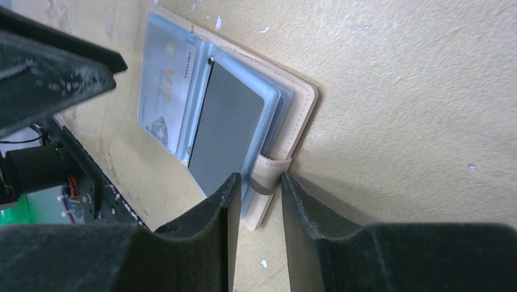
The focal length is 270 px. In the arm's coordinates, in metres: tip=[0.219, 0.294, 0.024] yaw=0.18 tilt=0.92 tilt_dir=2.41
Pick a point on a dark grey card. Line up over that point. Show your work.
Dark grey card: pixel (232, 103)
Spot straight below the gripper: (260, 177)
Gap right in the picture ≈ -0.021 m
Gap up in the picture ≈ 0.041 m
Picture right, in the arm's axes = (cos(yaw), sin(yaw)) = (cos(0.18), sin(0.18)) = (0.984, 0.179)
Picture up, in the arm's axes = (-sin(yaw), cos(yaw)) = (-0.179, 0.984)
Move = gap right × picture right + gap up × picture up = -0.021 × (0.984, 0.179) + 0.041 × (-0.179, 0.984) = (-0.028, 0.037) m
Goal = tip + move = (0.219, 0.294) + (-0.028, 0.037) = (0.191, 0.331) m
Length of the move = √((-0.028)² + 0.037²) = 0.046 m
Lined up already (within 0.02 m)? 0.046 ≥ 0.02, so no
